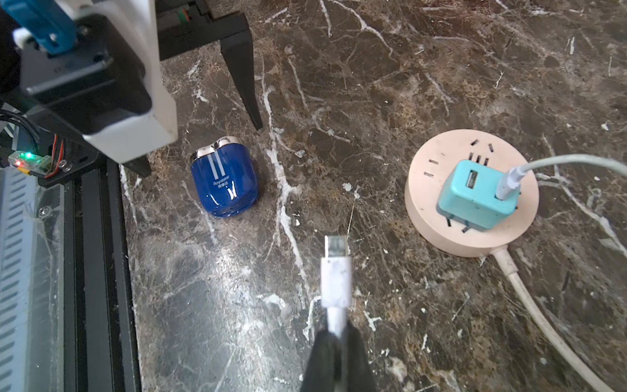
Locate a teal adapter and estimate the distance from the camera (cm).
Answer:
(477, 195), 16.9 cm

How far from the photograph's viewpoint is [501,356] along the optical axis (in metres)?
0.195

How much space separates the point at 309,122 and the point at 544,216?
0.238 metres

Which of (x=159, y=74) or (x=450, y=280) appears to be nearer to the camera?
(x=159, y=74)

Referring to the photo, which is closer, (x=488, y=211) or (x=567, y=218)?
(x=488, y=211)

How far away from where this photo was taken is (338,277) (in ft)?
0.303

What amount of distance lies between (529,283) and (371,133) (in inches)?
7.32

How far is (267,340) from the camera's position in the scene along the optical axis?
0.233 m

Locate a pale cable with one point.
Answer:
(514, 176)

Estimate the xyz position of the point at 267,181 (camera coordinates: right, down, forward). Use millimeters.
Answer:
(-45, -14, 291)

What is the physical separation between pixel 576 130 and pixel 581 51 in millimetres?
105

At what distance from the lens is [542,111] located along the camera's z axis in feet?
0.852

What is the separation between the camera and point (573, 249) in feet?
0.691

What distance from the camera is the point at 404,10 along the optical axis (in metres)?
0.352

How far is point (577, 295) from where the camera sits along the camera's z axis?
0.199m

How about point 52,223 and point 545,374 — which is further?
point 52,223

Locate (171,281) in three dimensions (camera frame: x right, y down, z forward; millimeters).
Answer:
(-128, 72, 271)

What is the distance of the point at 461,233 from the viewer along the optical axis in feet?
0.675

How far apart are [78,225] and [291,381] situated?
10.58 inches

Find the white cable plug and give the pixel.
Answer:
(335,274)
